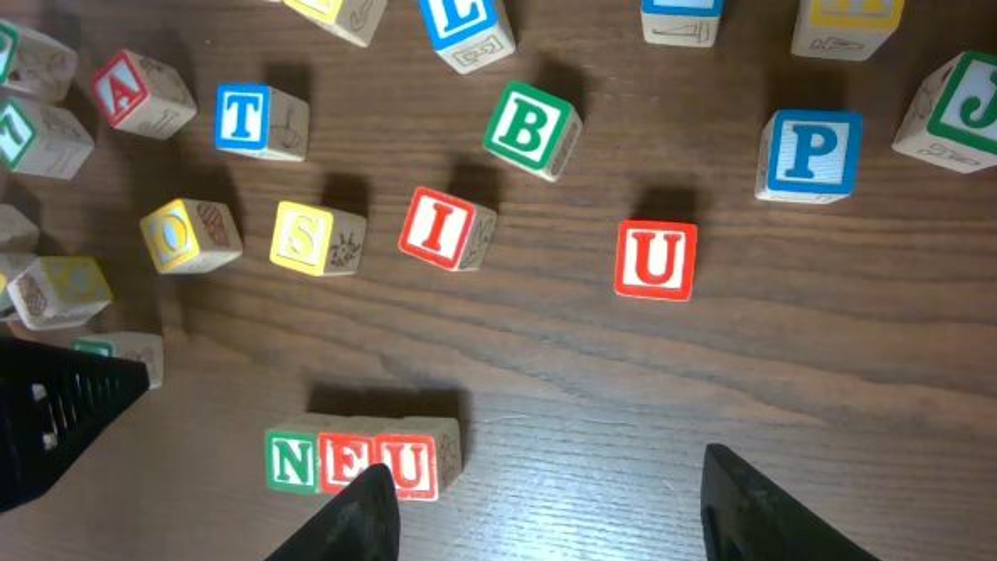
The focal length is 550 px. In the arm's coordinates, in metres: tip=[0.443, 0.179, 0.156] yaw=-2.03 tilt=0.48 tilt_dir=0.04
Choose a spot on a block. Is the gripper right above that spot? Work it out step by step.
Block: at (979, 106)
Going straight down, the gripper lands at: (620, 373)
Error right in the image ≈ 0.125 m
Error up in the image ≈ 0.102 m
Image right, in the arm's axes = (cos(yaw), sin(yaw)) = (cos(-2.03), sin(-2.03)) = (-0.443, -0.896)
Image up, in the arm's axes = (-sin(yaw), cos(yaw)) = (0.896, -0.443)
Move = error right × image right + error up × image up = 0.125 × (-0.443, -0.896) + 0.102 × (0.896, -0.443) = (0.036, -0.157) m
New position = tip + move = (0.443, 0.179) + (0.036, -0.157) = (0.479, 0.022) m
Distance to move = √(0.036² + (-0.157)²) = 0.161 m
Lined up (within 0.02 m)? 0.161 ≥ 0.02, so no
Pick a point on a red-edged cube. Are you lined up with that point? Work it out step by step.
Red-edged cube: at (657, 243)
Going straight down, the gripper lands at: (620, 373)
Error right in the image ≈ 0.018 m
Error up in the image ≈ 0.057 m
Image right, in the arm's axes = (cos(yaw), sin(yaw)) = (cos(-2.03), sin(-2.03)) = (-0.443, -0.896)
Image up, in the arm's axes = (-sin(yaw), cos(yaw)) = (0.896, -0.443)
Move = error right × image right + error up × image up = 0.018 × (-0.443, -0.896) + 0.057 × (0.896, -0.443) = (0.043, -0.041) m
New position = tip + move = (0.443, 0.179) + (0.043, -0.041) = (0.486, 0.138) m
Distance to move = √(0.043² + (-0.041)²) = 0.059 m
Lined up (within 0.02 m)? 0.059 ≥ 0.02, so no
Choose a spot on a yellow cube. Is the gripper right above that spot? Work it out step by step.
Yellow cube: at (189, 229)
Going straight down, the gripper lands at: (620, 373)
Error right in the image ≈ -0.209 m
Error up in the image ≈ 0.067 m
Image right, in the arm's axes = (cos(yaw), sin(yaw)) = (cos(-2.03), sin(-2.03)) = (-0.443, -0.896)
Image up, in the arm's axes = (-sin(yaw), cos(yaw)) = (0.896, -0.443)
Move = error right × image right + error up × image up = -0.209 × (-0.443, -0.896) + 0.067 × (0.896, -0.443) = (0.153, 0.158) m
New position = tip + move = (0.443, 0.179) + (0.153, 0.158) = (0.596, 0.337) m
Distance to move = √(0.153² + 0.158²) = 0.220 m
Lined up (within 0.02 m)? 0.220 ≥ 0.02, so no
